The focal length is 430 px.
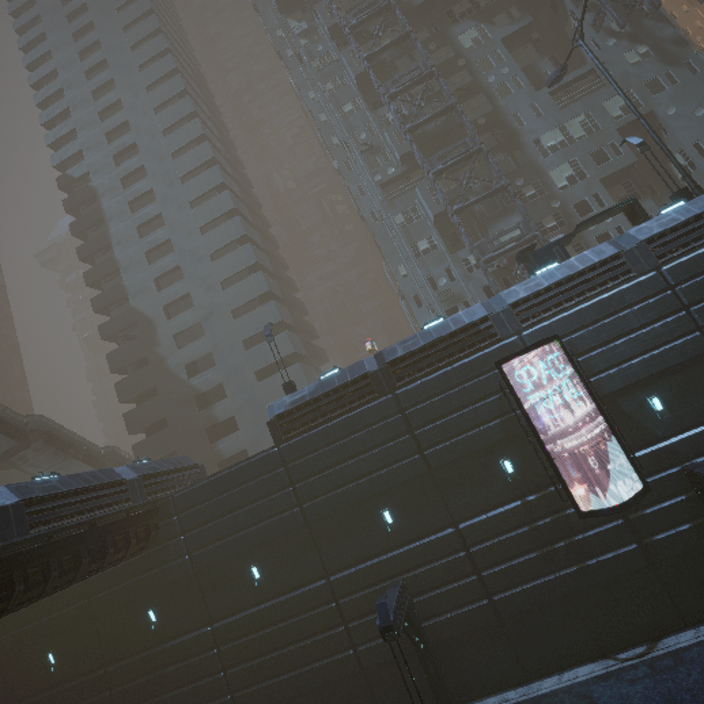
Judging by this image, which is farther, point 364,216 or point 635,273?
point 364,216

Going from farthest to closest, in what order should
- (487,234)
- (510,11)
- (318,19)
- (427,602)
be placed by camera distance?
1. (318,19)
2. (510,11)
3. (487,234)
4. (427,602)

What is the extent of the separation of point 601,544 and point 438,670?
795 centimetres

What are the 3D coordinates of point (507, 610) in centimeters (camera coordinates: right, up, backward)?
(599, -999, -1769)

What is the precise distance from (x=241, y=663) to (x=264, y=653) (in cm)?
133

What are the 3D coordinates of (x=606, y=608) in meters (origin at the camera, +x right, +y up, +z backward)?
(9.49, -9.54, -17.21)

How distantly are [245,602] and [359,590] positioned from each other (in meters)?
5.35

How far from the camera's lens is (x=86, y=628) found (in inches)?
849

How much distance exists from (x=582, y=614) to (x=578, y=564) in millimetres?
1805

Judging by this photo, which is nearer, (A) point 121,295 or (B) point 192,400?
(B) point 192,400

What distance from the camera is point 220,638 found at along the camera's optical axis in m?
19.9

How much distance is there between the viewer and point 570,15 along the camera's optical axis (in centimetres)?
3589

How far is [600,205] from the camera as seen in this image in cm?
3264

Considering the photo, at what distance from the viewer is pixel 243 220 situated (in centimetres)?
3987

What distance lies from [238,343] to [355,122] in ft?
72.3

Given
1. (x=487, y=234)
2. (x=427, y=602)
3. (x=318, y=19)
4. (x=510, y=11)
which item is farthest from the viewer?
(x=318, y=19)

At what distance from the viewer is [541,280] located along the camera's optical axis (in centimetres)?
1961

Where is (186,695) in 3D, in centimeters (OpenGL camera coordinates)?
(-741, -1522, -1990)

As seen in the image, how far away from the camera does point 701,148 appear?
3166 centimetres

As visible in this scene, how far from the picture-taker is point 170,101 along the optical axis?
141ft

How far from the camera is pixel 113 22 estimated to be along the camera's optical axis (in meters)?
45.5

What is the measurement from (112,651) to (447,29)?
49.5 meters

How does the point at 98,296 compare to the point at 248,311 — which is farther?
the point at 98,296
